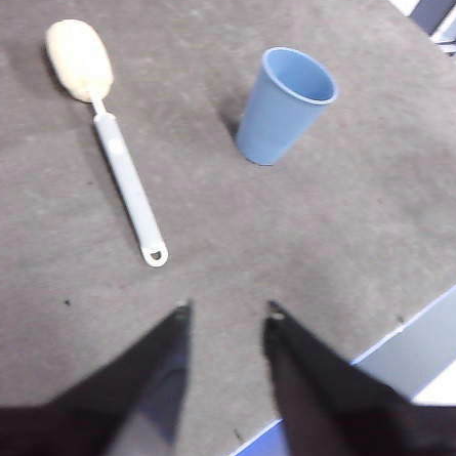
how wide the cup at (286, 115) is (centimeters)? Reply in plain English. The width across the cup at (286, 115) works out to 7 cm.
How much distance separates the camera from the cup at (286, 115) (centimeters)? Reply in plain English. In this image, the depth of the cup at (286, 115) is roughly 47 cm.
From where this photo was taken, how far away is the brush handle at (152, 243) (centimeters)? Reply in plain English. The scene depth at the brush handle at (152, 243) is 40 cm.
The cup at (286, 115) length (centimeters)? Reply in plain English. Lengthwise, the cup at (286, 115) comes in at around 12 cm.
